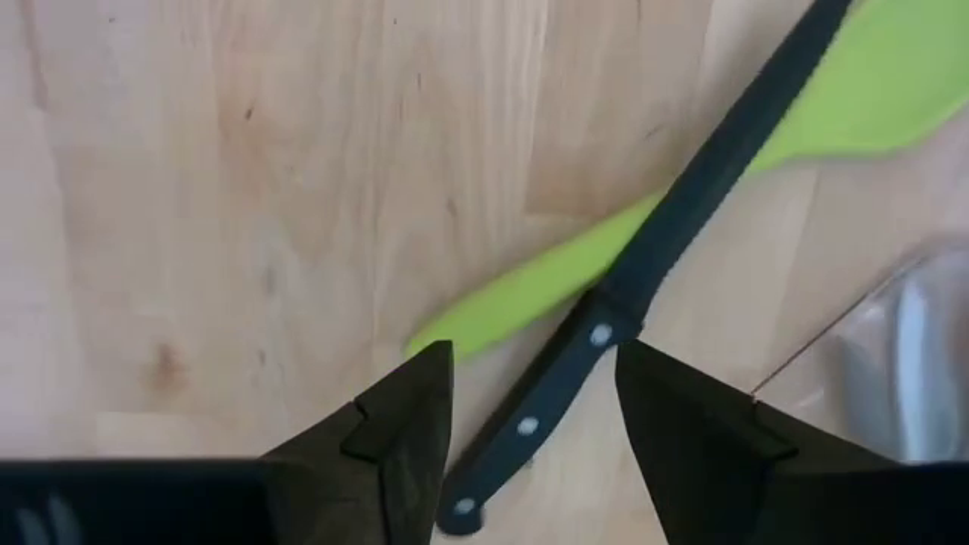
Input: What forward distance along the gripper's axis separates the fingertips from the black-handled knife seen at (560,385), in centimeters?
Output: 3.7
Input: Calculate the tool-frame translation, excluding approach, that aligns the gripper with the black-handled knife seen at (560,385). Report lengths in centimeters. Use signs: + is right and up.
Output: (+1.3, -3.1)
